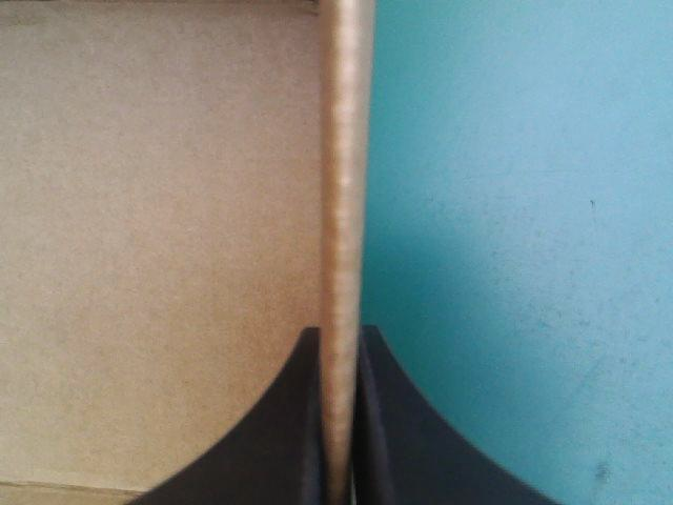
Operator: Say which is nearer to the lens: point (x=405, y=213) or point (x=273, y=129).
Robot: Point (x=273, y=129).
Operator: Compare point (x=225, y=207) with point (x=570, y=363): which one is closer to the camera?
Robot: Point (x=225, y=207).
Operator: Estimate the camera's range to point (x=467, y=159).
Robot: 335 mm.
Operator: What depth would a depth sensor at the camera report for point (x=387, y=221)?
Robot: 342 mm.
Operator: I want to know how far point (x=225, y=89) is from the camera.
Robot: 155 mm.
